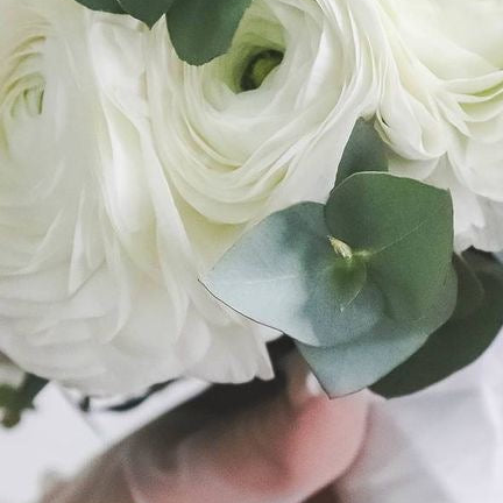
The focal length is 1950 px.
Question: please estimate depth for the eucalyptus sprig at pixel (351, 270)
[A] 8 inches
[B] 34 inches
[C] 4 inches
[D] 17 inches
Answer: [D]

